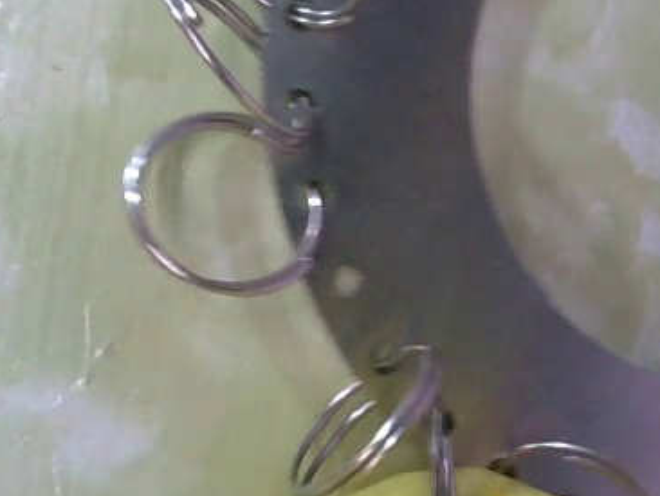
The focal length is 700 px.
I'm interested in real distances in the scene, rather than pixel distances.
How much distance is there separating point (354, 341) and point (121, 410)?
0.096ft

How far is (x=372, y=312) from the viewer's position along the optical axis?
0.091 metres

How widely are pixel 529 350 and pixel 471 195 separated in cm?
2.3

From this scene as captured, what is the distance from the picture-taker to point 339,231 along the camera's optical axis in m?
0.091

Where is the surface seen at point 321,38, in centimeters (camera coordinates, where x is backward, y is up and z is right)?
(-9.0, 2.7, -0.1)

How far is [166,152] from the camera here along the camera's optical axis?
0.295 feet

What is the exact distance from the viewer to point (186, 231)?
0.297 ft

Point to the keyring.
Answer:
[394,156]

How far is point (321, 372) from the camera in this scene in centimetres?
9.3

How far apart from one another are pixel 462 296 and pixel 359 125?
2.6 cm

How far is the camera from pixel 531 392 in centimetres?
9.4

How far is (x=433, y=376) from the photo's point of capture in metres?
0.092

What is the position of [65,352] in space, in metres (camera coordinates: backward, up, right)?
(-0.089, -0.012, -0.031)

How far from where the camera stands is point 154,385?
0.091 meters

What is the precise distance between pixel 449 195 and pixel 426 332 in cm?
1.8
